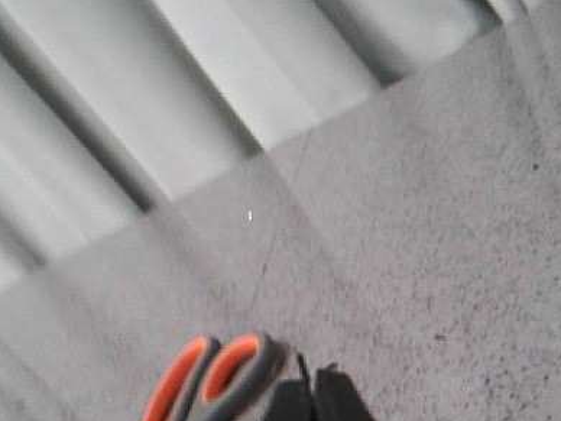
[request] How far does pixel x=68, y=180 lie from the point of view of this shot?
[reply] Estimated at 73.8 cm.
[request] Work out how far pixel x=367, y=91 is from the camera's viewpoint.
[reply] That's 63.9 cm.
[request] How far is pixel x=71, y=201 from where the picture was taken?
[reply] That's 75.1 cm.
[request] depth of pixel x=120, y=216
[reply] Roughly 75.7 cm.
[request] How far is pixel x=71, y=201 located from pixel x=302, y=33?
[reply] roughly 30.5 cm
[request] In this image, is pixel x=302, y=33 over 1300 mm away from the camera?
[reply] No
